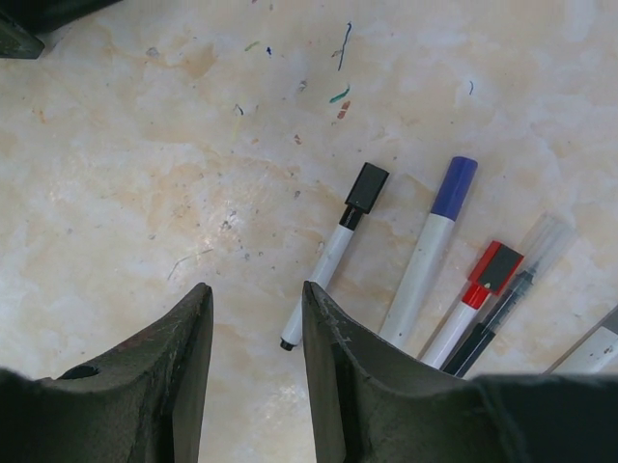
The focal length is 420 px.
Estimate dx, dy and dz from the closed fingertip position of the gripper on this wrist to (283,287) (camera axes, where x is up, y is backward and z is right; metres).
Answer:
(-0.009, -0.076, 0.004)

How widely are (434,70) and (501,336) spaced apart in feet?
0.45

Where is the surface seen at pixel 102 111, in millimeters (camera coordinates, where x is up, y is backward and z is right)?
(67, -224, -115)

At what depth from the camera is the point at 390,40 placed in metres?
0.21

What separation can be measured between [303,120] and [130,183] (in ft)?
0.33

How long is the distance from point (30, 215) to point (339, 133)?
18.3 centimetres

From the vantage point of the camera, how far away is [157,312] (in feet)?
0.75

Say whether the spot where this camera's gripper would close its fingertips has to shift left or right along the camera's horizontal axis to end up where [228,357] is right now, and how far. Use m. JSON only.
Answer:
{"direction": "left", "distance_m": 0.027}

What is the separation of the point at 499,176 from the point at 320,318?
0.15m

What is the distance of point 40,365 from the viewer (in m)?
0.23

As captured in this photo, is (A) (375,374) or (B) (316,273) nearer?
(A) (375,374)

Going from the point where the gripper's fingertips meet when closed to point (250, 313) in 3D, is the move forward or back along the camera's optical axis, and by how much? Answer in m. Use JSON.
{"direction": "forward", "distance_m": 0.077}

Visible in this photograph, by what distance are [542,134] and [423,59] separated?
0.07m

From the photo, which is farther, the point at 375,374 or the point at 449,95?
the point at 449,95

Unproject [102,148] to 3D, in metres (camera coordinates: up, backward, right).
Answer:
(0.047, -0.225, -0.116)

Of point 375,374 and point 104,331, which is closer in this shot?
point 375,374

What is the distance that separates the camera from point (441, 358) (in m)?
0.21

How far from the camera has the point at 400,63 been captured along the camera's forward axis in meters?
0.21

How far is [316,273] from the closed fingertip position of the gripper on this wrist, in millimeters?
72

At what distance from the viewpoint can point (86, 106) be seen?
0.734 feet

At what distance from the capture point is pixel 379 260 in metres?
0.22

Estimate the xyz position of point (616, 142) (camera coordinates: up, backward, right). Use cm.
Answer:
(4.3, -21.3, 14.7)

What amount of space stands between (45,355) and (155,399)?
219mm

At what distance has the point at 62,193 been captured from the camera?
0.23 metres

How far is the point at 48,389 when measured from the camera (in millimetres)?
38
